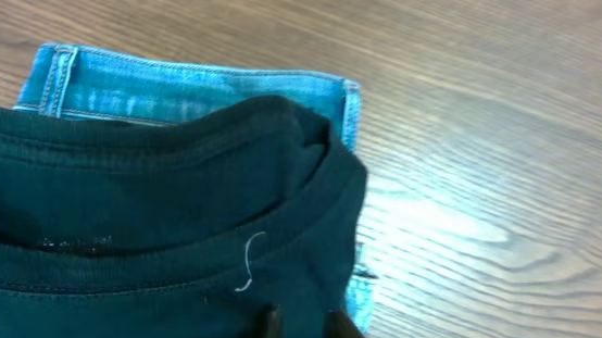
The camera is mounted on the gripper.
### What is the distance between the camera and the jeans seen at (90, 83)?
Approximately 18.3 cm.

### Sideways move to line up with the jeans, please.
It's 11.1 cm to the left.

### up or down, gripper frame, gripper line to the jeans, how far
It's 4.5 cm up.

